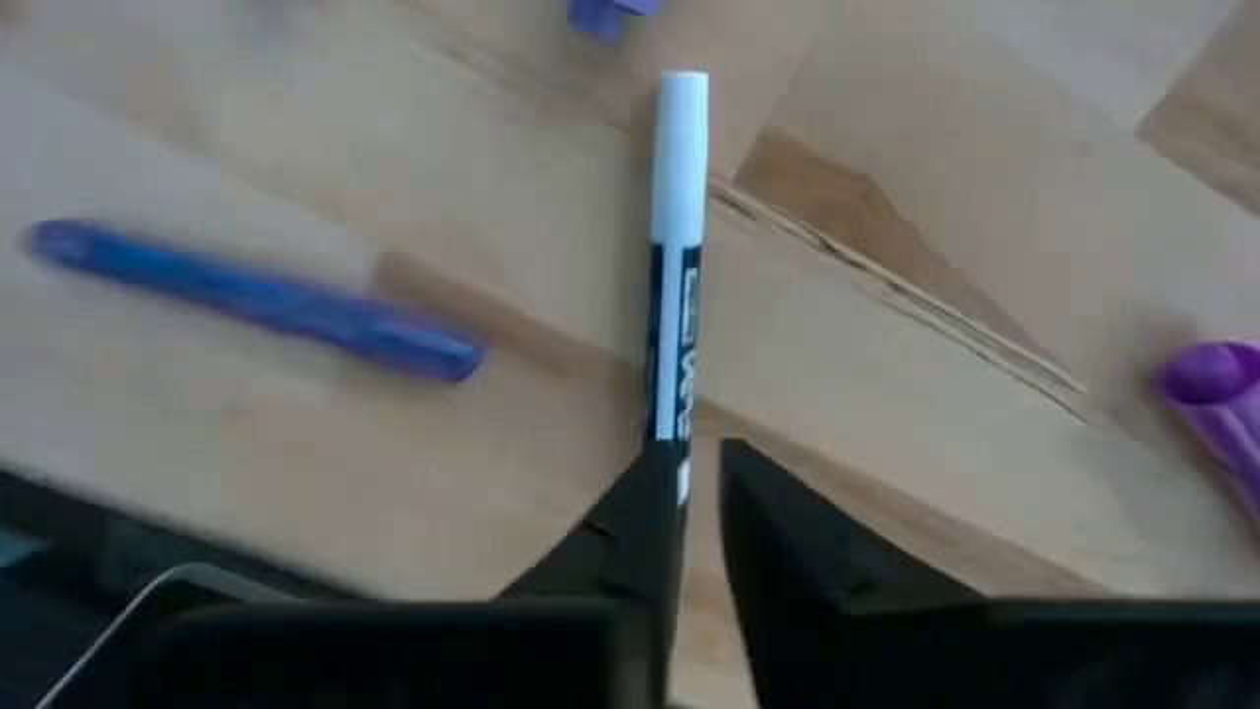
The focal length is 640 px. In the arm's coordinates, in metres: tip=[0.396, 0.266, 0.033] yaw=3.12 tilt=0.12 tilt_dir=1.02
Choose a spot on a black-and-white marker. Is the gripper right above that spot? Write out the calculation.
Black-and-white marker: pixel (680, 257)
Where the gripper would land: (698, 386)
Gap right in the image: about -0.005 m
Gap up in the image: about 0.028 m
Image right, in the arm's axes = (cos(yaw), sin(yaw)) = (cos(3.12), sin(3.12)) = (-1.000, 0.022)
Image up, in the arm's axes = (-sin(yaw), cos(yaw)) = (-0.022, -1.000)
Move = gap right * image right + gap up * image up = -0.005 * (-1.000, 0.022) + 0.028 * (-0.022, -1.000) = (0.004, -0.028) m
New position = tip + move = (0.396, 0.266) + (0.004, -0.028) = (0.400, 0.238) m
Distance to move = sqrt(0.004^2 + (-0.028)^2) = 0.028 m
Lined up (within 0.02 m)? 0.028 >= 0.02, so no
